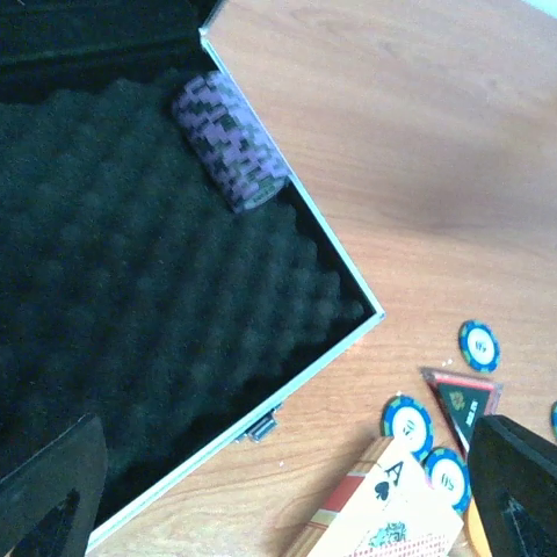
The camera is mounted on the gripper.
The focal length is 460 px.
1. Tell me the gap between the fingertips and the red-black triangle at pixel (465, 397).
I estimate 25.4 cm.
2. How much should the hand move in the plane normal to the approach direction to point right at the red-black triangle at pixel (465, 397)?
The gripper should go 12.3 cm to the right and 13.3 cm down.
